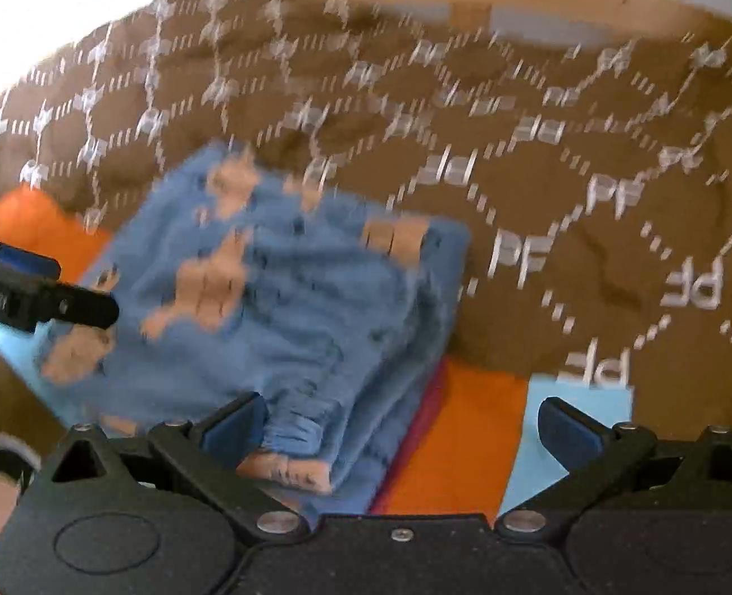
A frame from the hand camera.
Of the spot at pixel column 173, row 479 and the spot at pixel column 330, row 231, which one is farther from the camera?
=> The spot at pixel column 330, row 231.
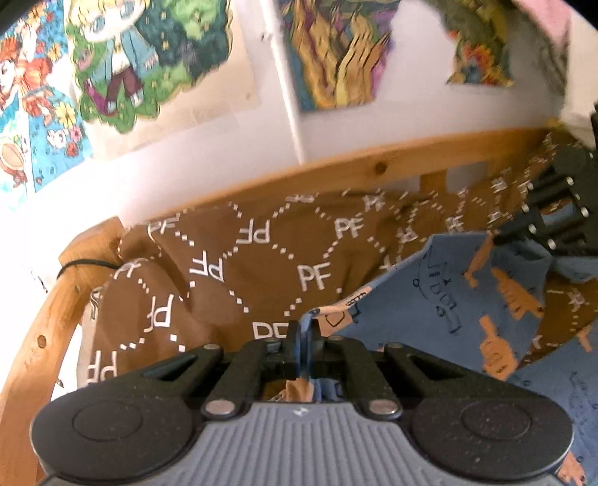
Of the spot at pixel column 353, row 75 and the spot at pixel column 189, row 40, which one is farther from the camera?
=> The spot at pixel column 353, row 75.
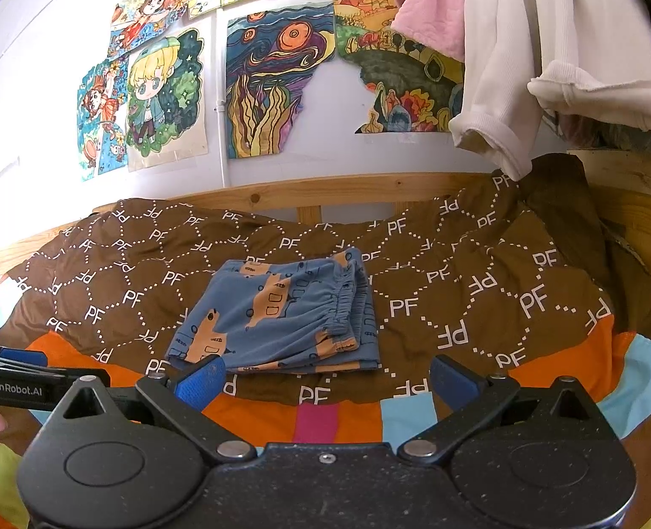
Of the spot at pixel column 342, row 97 and the spot at pixel column 98, row 354, which one is farther from the camera?
=> The spot at pixel column 342, row 97.
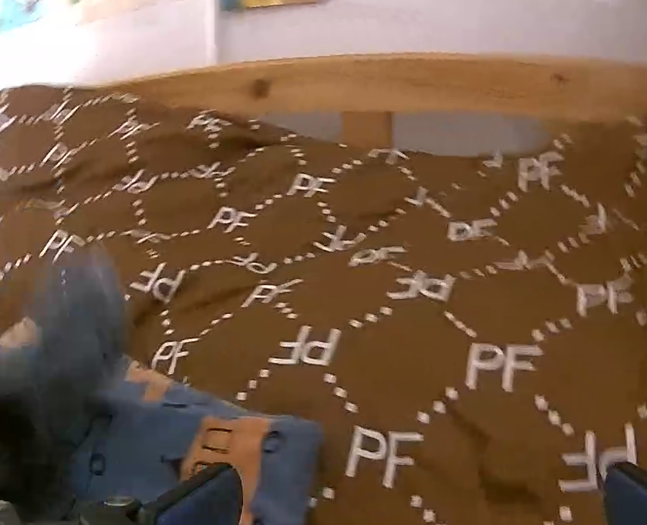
Of the spot at pixel column 352, row 138 and the spot at pixel column 621, row 368, which one is farther from the camera?
=> The spot at pixel column 352, row 138.
